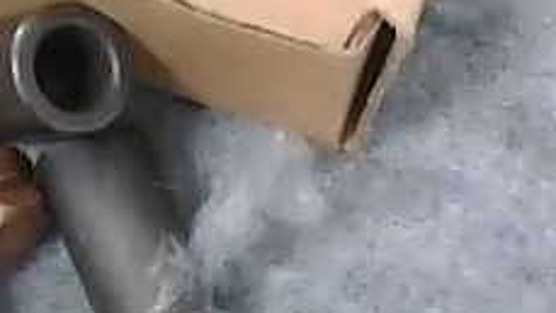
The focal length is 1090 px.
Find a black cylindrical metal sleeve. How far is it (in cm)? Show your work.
Pixel: (44, 71)
Edge pixels: (14, 14), (30, 140)
Apparent size = √((30 - 14)² + (140 - 14)²) = 127 px
True size ≈ 1.8 cm
Depth = focal length · true size / apparent size = 1090 · 1.8 / 127 = 15.4 cm
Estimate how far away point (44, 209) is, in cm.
16.3
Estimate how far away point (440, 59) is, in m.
0.190
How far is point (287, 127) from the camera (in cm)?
17.7
